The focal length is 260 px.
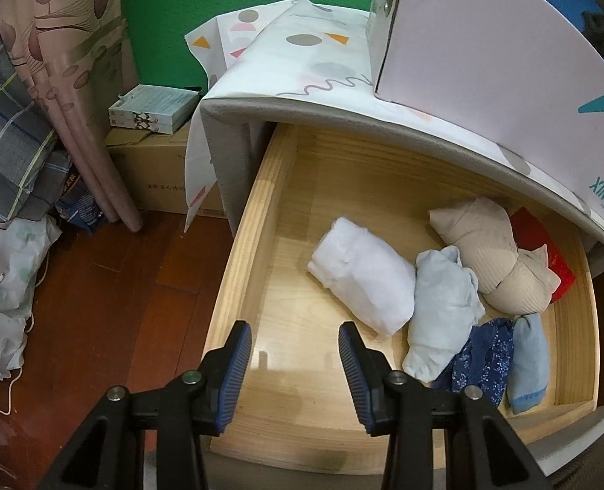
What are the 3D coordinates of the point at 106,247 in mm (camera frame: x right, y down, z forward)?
(-514, 0, 551)

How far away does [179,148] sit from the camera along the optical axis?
16.41 inches

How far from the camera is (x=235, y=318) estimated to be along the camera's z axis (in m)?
0.136

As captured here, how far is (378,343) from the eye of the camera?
0.668ft

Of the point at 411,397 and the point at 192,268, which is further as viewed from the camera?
the point at 192,268

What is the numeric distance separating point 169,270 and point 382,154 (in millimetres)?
499

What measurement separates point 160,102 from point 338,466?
24.70 inches

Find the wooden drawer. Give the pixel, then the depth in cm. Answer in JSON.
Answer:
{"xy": [247, 236], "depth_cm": 15.9}

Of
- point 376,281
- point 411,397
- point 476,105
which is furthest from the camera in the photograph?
point 376,281

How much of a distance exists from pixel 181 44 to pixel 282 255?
1.711 ft

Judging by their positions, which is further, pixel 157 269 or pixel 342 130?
pixel 157 269

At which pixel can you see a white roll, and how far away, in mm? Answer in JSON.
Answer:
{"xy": [362, 274], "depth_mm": 188}

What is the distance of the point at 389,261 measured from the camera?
0.192 m

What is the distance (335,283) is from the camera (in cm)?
20.1

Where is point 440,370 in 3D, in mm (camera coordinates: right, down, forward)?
(114, 101, 175)

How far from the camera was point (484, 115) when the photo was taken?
0.398 feet

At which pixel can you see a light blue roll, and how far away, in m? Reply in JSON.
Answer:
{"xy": [443, 308], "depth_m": 0.178}

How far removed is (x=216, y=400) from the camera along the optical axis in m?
0.066

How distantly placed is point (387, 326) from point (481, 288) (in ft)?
0.379

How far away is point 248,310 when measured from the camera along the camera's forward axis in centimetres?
16.2
